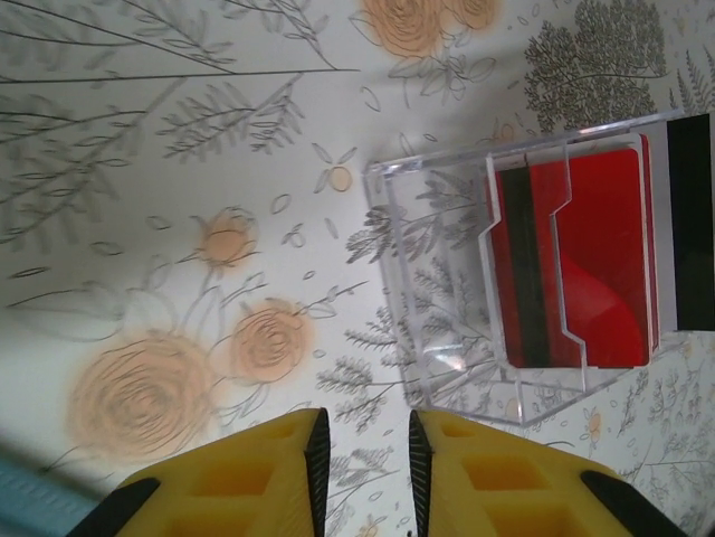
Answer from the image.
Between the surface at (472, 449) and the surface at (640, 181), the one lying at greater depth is the surface at (640, 181).
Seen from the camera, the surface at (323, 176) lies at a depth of 15.8 cm.
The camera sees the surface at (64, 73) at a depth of 11.4 cm.
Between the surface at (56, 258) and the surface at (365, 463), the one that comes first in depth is the surface at (56, 258).
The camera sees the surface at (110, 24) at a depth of 11.9 cm.
